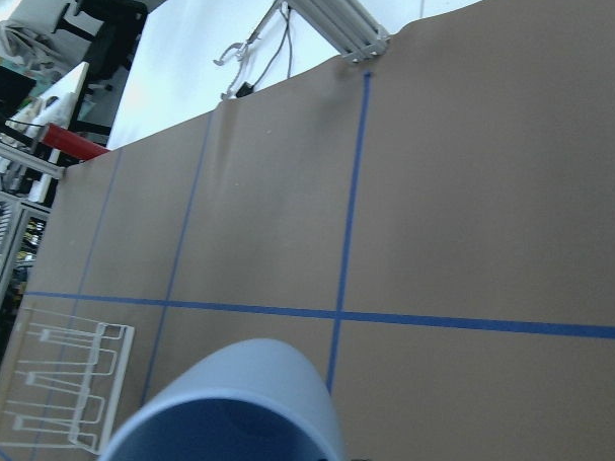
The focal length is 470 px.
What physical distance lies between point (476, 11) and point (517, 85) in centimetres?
13.6

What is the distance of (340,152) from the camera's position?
66.2cm

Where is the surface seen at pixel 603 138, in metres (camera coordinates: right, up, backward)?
(0.274, 0.086, -0.434)

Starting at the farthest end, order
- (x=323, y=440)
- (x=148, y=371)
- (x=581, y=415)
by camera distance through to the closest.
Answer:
(x=148, y=371), (x=581, y=415), (x=323, y=440)

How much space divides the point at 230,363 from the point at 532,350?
338 millimetres

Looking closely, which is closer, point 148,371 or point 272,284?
point 272,284

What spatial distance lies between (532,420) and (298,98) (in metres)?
0.57

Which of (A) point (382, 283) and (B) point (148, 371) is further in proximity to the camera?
(B) point (148, 371)

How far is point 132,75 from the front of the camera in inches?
61.52

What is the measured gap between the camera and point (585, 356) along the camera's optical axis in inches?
15.22

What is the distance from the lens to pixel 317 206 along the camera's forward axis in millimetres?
658

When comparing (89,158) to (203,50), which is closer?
(203,50)

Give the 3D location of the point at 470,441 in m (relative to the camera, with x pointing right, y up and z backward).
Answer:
(0.148, -0.192, -0.424)

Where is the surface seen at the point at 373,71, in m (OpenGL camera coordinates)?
(0.094, 0.228, -0.672)

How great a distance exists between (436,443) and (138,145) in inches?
38.80

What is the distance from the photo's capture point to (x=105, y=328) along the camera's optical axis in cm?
96.3

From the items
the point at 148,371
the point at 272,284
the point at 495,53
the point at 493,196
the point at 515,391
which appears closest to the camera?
the point at 515,391

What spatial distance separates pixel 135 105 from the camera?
1.44 m

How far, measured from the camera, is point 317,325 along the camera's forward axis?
589mm

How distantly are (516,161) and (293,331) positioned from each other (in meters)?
0.34

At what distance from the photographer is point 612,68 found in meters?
0.45

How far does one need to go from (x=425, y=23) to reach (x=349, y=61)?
4.77 inches

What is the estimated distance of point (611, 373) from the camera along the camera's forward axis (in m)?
0.37
